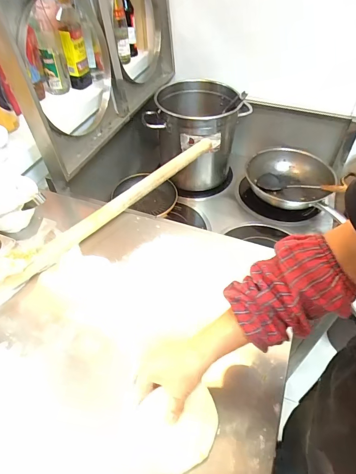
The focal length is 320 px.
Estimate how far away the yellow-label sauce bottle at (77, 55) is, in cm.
97.1
